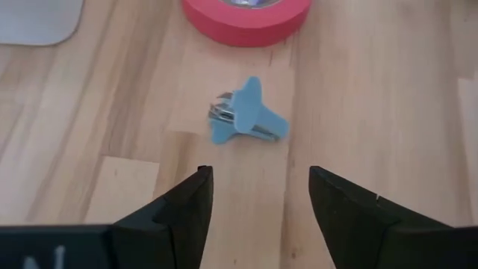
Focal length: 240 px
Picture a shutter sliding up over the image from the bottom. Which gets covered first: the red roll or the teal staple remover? The teal staple remover.
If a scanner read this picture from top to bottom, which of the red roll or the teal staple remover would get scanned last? The teal staple remover.
